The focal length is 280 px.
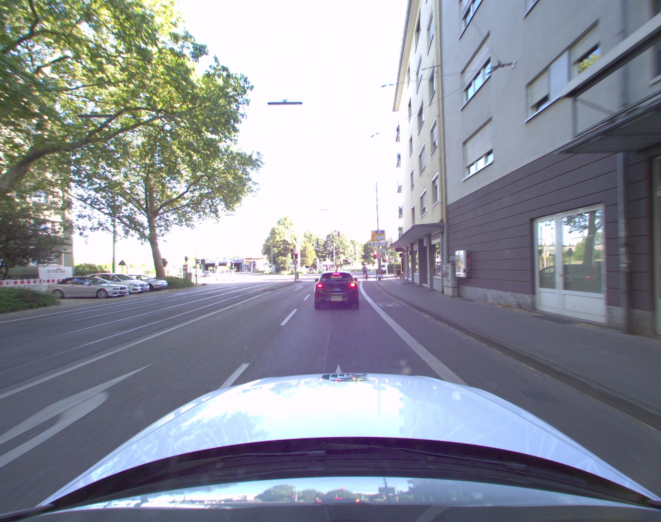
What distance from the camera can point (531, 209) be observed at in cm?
718

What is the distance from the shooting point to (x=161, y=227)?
99.1 ft

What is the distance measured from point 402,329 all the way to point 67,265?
36795 millimetres

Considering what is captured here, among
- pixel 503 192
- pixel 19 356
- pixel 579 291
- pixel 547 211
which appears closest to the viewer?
pixel 19 356

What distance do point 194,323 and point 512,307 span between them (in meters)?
9.28

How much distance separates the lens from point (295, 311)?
10.1 meters

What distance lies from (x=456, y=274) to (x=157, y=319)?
1090 centimetres

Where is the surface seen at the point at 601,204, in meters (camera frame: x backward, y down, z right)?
(-5.30, -1.08, 5.35)

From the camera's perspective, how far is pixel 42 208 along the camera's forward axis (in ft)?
90.3

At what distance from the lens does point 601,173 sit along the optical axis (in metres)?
5.32

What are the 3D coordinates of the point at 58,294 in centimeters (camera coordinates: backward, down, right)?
(-1825, 213, -1712)

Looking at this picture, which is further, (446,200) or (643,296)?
(446,200)

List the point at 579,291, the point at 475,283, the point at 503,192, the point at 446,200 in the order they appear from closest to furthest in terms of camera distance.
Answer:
1. the point at 579,291
2. the point at 503,192
3. the point at 475,283
4. the point at 446,200

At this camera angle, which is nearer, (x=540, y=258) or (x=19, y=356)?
(x=19, y=356)

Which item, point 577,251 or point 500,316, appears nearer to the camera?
point 577,251

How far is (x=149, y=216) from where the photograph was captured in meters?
27.5

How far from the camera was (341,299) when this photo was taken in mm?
9923

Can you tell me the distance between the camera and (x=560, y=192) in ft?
20.5

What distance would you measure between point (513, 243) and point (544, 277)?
51.9 inches

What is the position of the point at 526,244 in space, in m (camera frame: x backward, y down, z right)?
(-7.43, -0.43, 5.36)

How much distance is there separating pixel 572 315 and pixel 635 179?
2.99 metres

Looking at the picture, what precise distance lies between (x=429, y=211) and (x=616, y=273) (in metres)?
11.0

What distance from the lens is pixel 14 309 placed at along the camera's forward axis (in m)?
12.9
